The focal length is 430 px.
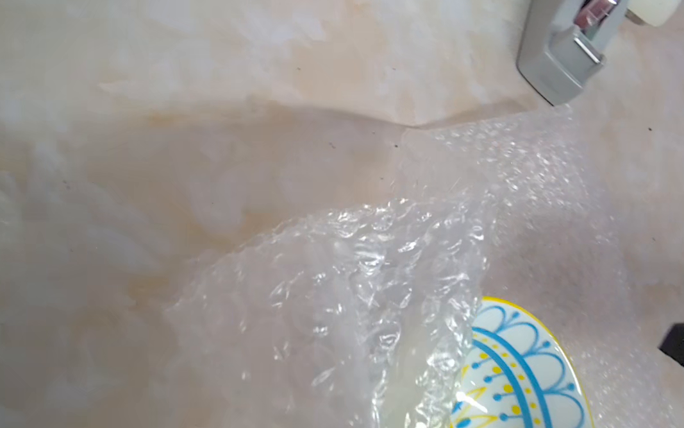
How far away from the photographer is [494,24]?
0.340 meters

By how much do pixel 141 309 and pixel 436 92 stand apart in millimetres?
213

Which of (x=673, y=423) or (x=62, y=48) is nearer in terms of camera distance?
(x=62, y=48)

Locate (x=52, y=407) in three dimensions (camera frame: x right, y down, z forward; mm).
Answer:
(-100, 63, 148)

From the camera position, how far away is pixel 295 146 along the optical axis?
0.225 m

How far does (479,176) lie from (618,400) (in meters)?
0.172

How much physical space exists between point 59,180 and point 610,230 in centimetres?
35.8

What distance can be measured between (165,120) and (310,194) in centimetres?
7.3

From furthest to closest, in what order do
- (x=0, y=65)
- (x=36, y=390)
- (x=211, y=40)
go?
(x=211, y=40) → (x=0, y=65) → (x=36, y=390)

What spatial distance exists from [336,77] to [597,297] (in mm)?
230

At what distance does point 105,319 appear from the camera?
16.3 centimetres

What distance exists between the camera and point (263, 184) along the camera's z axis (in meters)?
0.211

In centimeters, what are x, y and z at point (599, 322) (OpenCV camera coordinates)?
(18.2, 7.2, 29.2)

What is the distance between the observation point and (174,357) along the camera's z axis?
0.170 meters

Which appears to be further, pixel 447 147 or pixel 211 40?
pixel 447 147

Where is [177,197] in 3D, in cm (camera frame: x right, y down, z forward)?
(-7.1, -0.6, 19.0)

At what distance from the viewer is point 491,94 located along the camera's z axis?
313 mm

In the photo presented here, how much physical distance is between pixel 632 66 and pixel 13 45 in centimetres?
49.6

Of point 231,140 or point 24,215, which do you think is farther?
point 231,140

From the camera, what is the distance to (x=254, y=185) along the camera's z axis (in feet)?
0.683

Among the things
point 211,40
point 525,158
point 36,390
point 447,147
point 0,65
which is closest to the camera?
point 36,390

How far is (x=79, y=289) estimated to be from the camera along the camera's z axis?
16.3cm

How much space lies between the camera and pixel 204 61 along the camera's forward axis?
21.6 centimetres
